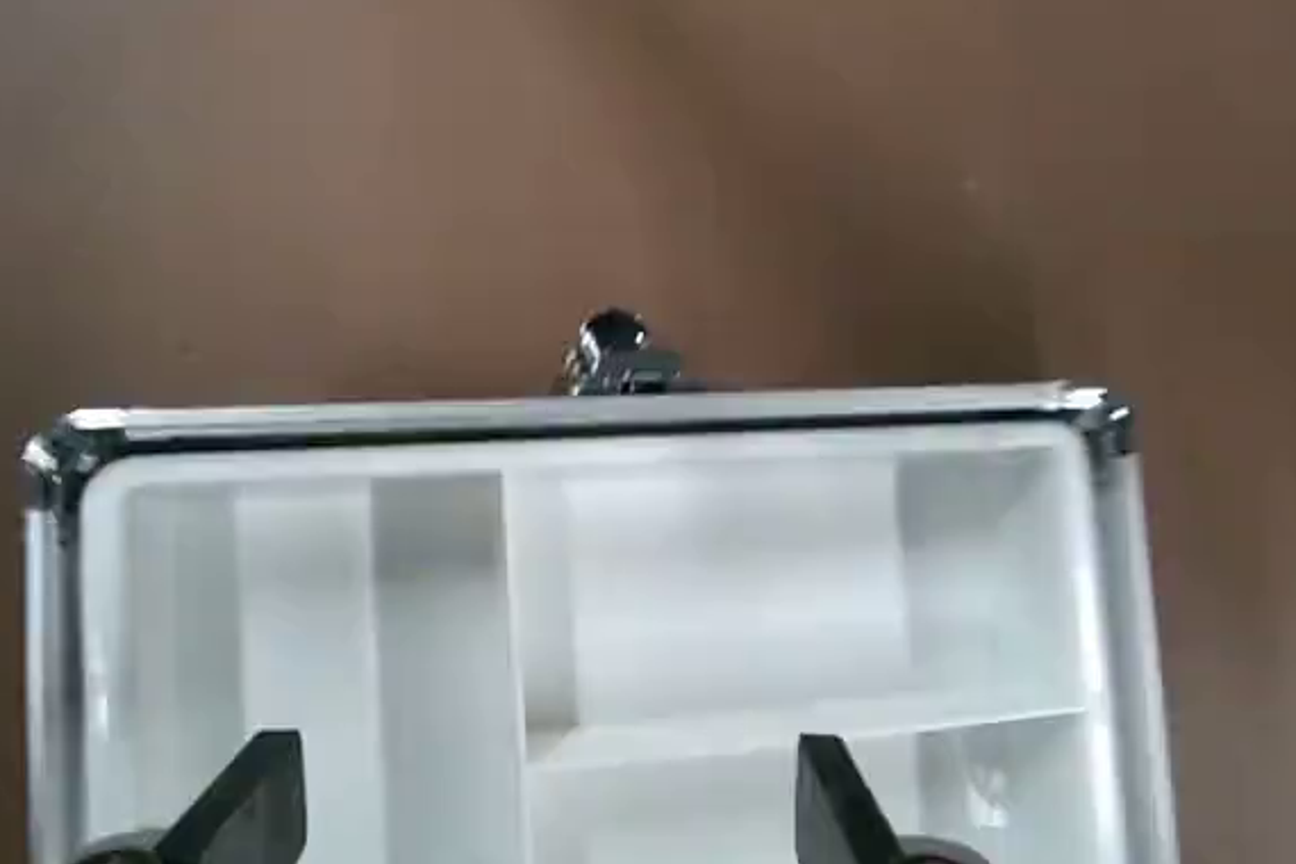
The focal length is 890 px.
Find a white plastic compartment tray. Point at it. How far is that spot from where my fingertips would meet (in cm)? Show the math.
Where the fingertips would meet: pixel (555, 749), depth ≈ 15.6 cm
White plastic compartment tray: pixel (549, 655), depth ≈ 23.9 cm
Forward = object depth − fingertip depth = 23.9 − 15.6 = 8.3 cm
Right of the fingertips ≈ -0.6 cm
Down from the fingertips ≈ 0.2 cm
Straight-line distance = √(forward² + right² + down²) = √(8.3² + (-0.6)² + 0.2²) = 8.3 cm
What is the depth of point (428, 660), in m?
0.233
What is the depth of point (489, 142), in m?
0.316
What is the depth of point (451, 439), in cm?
19.2
